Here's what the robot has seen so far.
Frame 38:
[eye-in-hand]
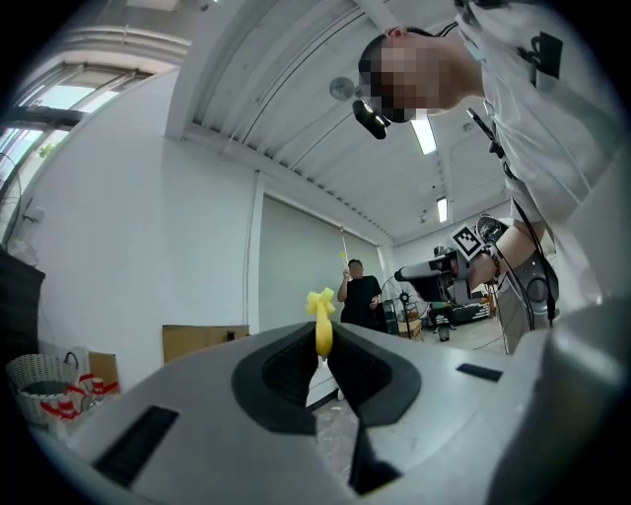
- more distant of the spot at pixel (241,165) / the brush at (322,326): the spot at pixel (241,165)
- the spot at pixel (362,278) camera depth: 1.85 m
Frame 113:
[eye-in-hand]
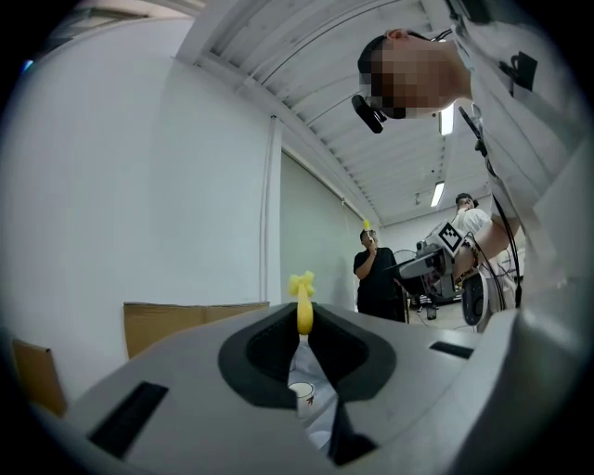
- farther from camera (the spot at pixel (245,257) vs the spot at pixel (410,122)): the spot at pixel (410,122)
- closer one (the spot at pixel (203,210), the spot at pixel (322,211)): the spot at pixel (203,210)
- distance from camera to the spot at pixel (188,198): 0.54 m
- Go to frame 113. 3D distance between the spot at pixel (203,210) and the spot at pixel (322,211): 1.65 m
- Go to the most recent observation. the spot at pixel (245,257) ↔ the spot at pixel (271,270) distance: 0.16 m
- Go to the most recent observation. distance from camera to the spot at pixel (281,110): 1.26 m
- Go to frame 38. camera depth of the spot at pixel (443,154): 1.75 m
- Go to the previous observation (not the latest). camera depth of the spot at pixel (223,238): 1.17 m
